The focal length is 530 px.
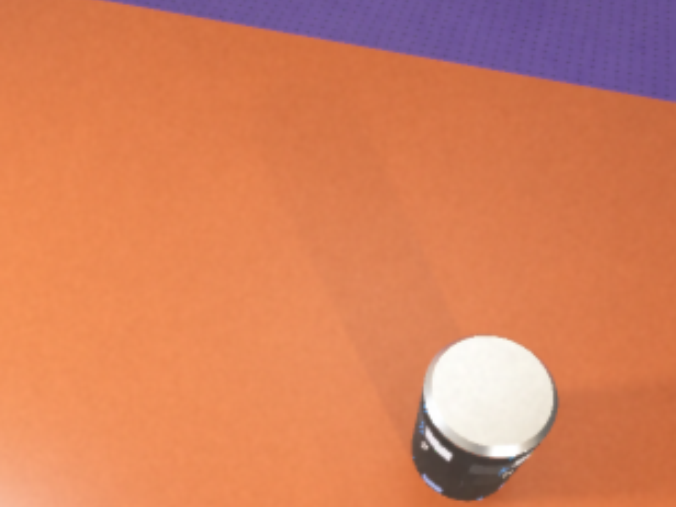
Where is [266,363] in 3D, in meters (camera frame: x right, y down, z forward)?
(-0.055, 0.089, 0.412)

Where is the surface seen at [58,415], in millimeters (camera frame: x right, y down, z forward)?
(-207, 123, 394)

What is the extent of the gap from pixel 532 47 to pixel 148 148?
1869 millimetres

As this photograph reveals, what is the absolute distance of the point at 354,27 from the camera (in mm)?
2186

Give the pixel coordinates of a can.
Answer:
[481, 415]

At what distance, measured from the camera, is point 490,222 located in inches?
19.35

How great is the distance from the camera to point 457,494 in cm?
32.0

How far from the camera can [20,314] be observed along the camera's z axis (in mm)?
453

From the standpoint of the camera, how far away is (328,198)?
1.706 ft

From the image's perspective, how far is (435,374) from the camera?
0.279 meters

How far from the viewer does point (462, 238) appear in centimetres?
48.2

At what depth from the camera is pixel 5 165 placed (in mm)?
567
